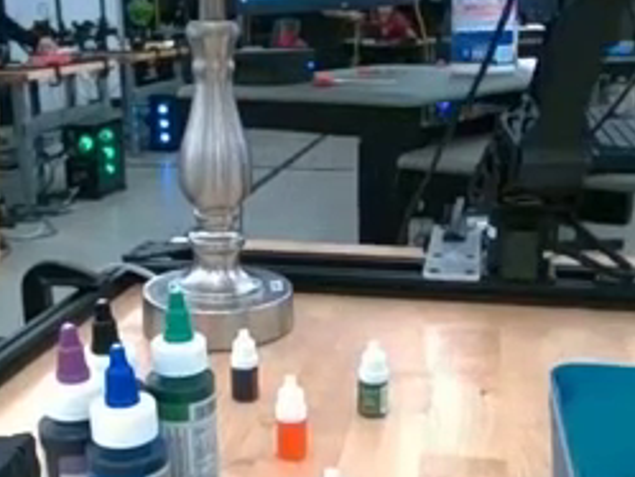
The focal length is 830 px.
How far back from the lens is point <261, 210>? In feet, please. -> 11.7 feet
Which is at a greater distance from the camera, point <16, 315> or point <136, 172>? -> Point <136, 172>
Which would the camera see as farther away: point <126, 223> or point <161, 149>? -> Point <161, 149>
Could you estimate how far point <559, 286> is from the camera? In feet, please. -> 2.4 feet
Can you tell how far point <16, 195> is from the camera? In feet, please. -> 12.7 feet
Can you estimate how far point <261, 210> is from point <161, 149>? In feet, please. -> 6.2 feet
